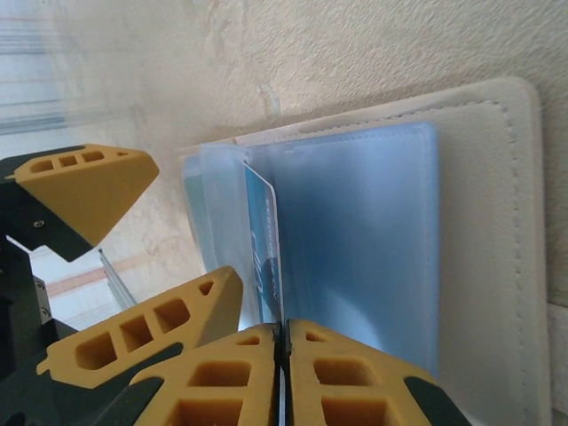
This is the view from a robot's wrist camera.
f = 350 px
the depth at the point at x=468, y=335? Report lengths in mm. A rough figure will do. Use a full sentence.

The point at x=468, y=335 lies at roughly 81 mm from the camera.

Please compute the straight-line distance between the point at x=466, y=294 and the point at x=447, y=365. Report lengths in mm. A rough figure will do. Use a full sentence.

The point at x=447, y=365 lies at a distance from the point at x=466, y=294 of about 22 mm.

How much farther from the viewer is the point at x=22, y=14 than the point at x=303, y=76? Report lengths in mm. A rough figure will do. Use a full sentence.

The depth offset of the point at x=22, y=14 relative to the point at x=303, y=76 is 426 mm.

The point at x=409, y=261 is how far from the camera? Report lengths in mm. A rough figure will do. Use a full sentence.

The image puts the point at x=409, y=261 at a depth of 84 mm.

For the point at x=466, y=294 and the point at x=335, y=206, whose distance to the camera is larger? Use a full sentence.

Between the point at x=466, y=294 and the point at x=335, y=206, the more distant from the lens is the point at x=335, y=206.

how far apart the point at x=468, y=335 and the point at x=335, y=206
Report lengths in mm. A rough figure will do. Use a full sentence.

Between the point at x=468, y=335 and the point at x=335, y=206, the distance is 45 mm.

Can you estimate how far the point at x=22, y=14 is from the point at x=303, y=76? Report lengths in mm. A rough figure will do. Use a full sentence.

Measured in 3D, the distance from the point at x=303, y=76 to the point at x=22, y=14 is 639 mm.

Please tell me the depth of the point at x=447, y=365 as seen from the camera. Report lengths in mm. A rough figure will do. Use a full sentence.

In this image, the depth of the point at x=447, y=365 is roughly 88 mm.

